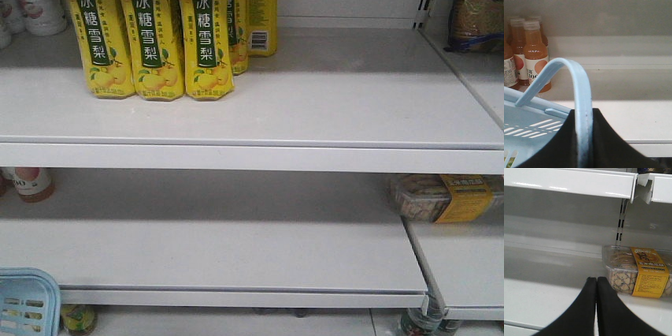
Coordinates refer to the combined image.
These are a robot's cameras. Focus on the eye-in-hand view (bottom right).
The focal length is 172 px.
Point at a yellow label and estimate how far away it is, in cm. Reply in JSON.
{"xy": [647, 271], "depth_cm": 40.9}
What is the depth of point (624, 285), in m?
0.446
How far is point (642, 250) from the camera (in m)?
0.517
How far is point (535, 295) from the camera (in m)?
0.435
